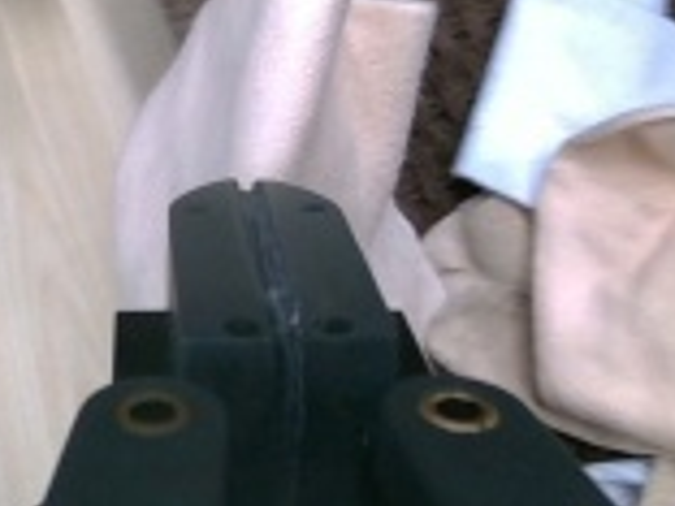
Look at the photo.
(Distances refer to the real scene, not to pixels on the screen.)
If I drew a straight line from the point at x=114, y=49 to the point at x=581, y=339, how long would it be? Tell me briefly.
approx 19.2 cm
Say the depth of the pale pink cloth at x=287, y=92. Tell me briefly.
About 13.8 cm from the camera.
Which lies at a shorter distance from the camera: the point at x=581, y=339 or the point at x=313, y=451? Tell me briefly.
The point at x=313, y=451 is closer.
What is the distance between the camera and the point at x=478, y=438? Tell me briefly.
7.3 cm from the camera.
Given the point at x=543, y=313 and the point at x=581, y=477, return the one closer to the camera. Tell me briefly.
Pretty sure it's the point at x=581, y=477.
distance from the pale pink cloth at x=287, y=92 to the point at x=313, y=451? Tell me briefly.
They're about 6.7 cm apart.
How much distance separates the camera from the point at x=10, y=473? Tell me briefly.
About 31.3 cm from the camera.
